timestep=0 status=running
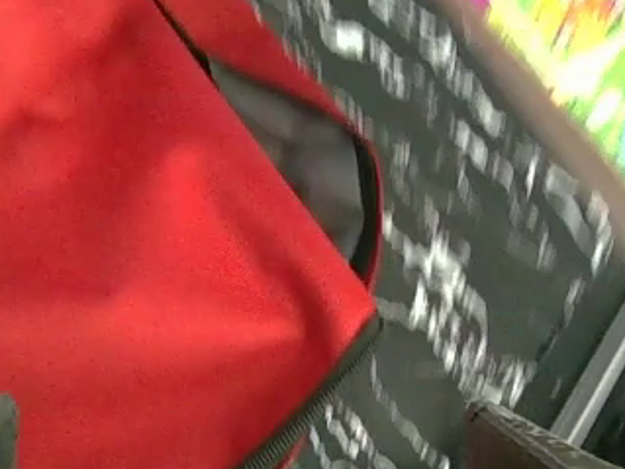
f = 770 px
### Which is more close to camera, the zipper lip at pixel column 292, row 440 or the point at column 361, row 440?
zipper lip at pixel column 292, row 440

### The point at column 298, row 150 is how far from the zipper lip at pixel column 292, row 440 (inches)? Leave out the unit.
6.0

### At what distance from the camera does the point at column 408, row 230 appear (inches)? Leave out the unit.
18.7

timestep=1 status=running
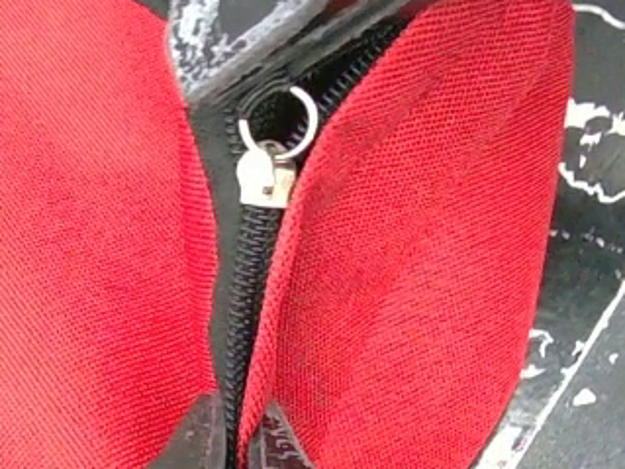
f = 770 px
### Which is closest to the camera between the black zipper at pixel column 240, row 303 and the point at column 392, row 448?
black zipper at pixel column 240, row 303

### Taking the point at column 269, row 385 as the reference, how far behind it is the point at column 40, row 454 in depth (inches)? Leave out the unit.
1.3

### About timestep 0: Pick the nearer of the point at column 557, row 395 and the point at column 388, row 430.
point at column 388, row 430

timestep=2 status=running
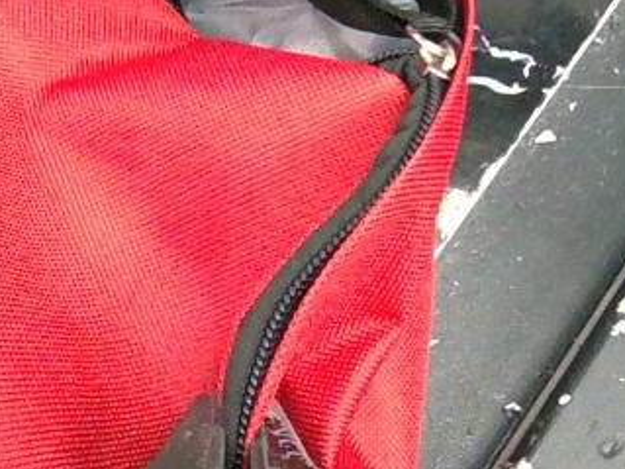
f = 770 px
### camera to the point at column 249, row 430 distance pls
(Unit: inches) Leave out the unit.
4.5

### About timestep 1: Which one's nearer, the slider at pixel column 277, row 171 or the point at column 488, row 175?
slider at pixel column 277, row 171

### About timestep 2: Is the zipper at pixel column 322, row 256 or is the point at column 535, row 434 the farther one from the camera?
point at column 535, row 434

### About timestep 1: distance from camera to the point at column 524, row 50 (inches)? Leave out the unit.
5.9

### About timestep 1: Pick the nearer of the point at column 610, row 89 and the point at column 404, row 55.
point at column 404, row 55

